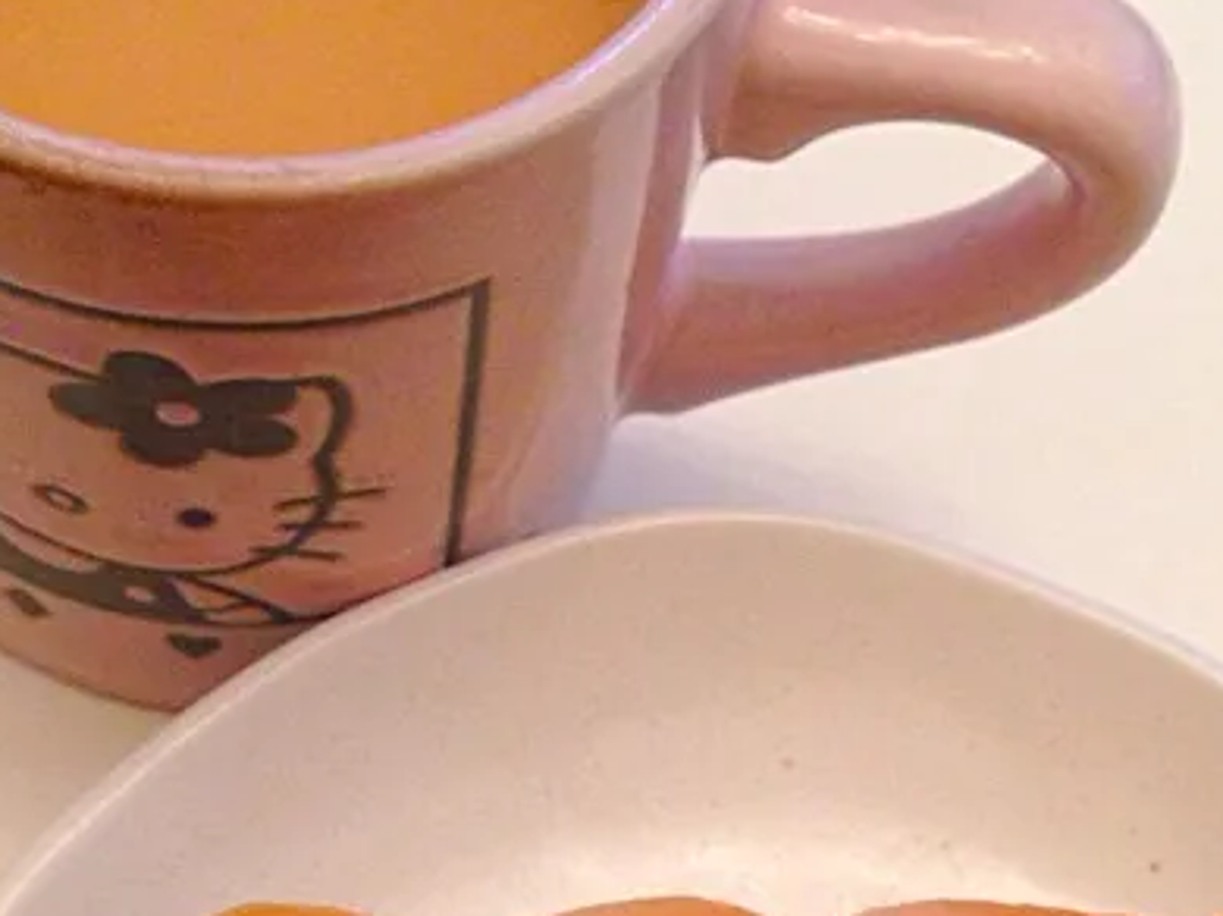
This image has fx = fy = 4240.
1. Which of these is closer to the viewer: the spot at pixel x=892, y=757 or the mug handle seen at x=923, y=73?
The mug handle seen at x=923, y=73.
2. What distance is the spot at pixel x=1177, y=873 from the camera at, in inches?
15.9 in.
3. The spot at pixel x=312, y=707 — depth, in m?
0.379 m.
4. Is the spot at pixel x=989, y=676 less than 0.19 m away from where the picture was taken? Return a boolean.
False
